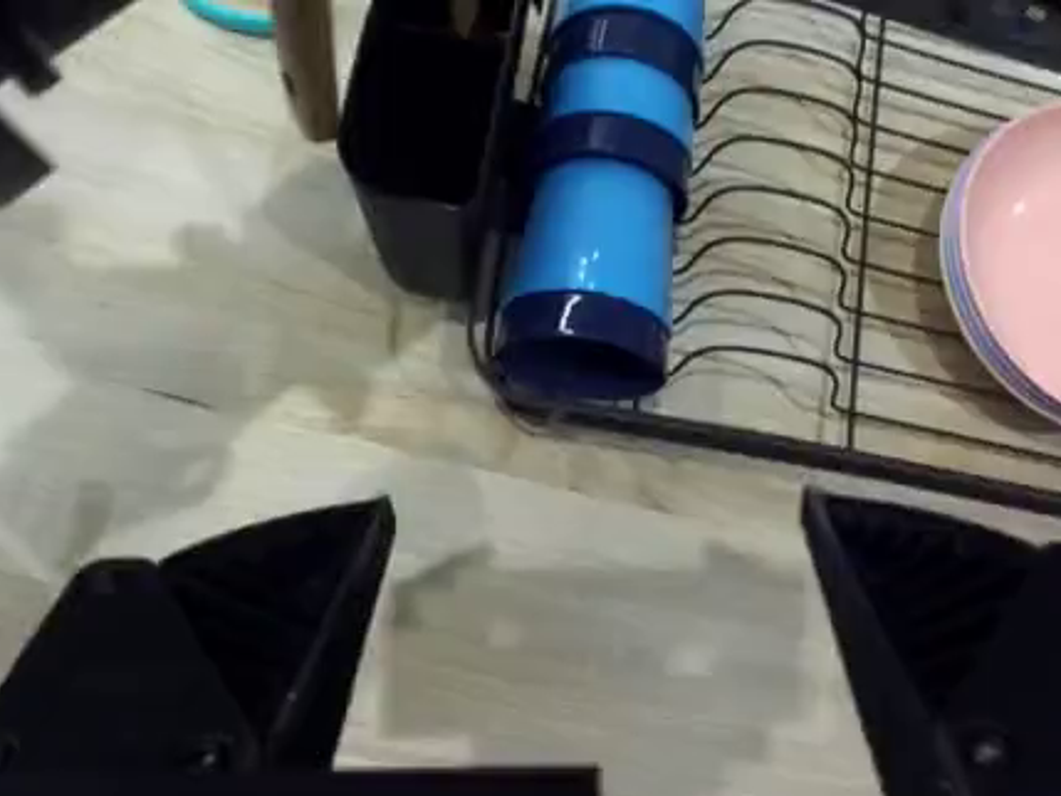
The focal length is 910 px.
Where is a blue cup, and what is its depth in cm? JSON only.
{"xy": [587, 307], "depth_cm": 35.5}
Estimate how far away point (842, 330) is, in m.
0.47
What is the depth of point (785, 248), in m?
0.48
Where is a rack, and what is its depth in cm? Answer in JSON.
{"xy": [829, 379], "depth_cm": 47.0}
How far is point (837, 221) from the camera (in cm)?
49.1
